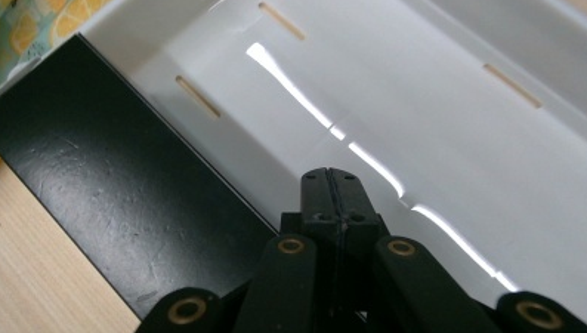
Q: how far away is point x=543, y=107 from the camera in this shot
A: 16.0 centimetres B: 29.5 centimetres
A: A
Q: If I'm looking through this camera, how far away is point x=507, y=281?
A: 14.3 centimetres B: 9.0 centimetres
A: A
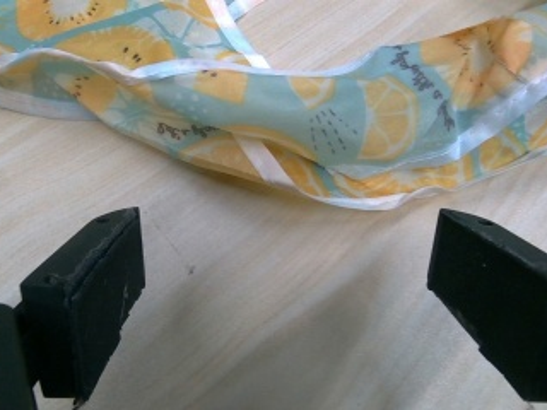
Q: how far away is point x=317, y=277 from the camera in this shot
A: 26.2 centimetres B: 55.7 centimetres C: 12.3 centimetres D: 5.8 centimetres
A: C
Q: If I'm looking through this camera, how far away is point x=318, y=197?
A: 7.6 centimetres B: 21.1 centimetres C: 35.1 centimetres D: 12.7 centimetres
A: D
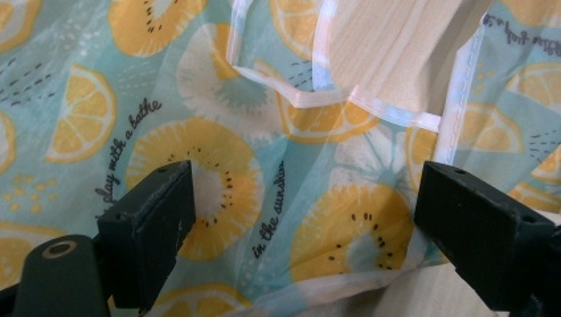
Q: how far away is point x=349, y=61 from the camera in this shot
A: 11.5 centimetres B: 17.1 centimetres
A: A
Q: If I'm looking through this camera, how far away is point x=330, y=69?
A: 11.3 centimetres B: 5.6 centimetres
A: A
